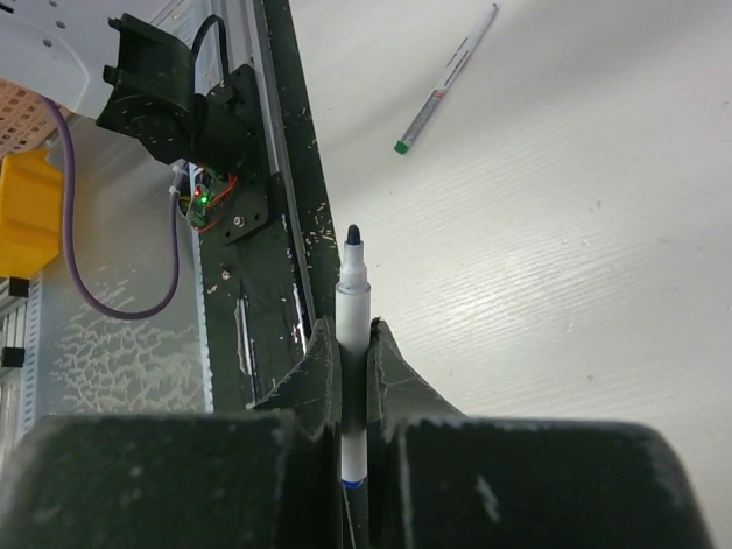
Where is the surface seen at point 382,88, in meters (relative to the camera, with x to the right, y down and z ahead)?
(0.014, -0.160, 0.389)

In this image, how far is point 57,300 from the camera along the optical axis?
24.57 inches

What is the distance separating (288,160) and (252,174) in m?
0.04

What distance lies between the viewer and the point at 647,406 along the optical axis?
243 mm

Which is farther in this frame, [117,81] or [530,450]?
[117,81]

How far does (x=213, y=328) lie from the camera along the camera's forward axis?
436mm

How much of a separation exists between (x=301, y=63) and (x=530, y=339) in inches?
13.99

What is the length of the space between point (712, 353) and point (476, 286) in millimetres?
133

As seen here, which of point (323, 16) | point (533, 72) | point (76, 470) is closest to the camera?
point (76, 470)

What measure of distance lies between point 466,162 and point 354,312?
247 millimetres

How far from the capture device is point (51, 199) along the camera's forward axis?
25.71 inches

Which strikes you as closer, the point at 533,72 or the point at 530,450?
the point at 530,450

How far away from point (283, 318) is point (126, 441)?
36.6cm

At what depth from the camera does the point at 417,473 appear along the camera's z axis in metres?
0.03

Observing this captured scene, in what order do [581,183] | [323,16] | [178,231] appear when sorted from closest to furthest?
[581,183] → [323,16] → [178,231]

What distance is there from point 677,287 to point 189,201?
17.89 inches

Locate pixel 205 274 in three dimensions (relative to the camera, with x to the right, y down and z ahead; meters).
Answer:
(-0.162, 0.000, 0.458)

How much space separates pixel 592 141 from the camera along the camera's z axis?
286mm

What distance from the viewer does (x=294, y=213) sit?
1.395 feet

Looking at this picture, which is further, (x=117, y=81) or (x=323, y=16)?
(x=323, y=16)

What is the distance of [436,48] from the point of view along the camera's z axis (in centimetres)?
36.6

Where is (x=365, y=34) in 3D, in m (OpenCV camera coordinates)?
(-0.001, -0.219, 0.413)

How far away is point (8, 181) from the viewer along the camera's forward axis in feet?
2.02
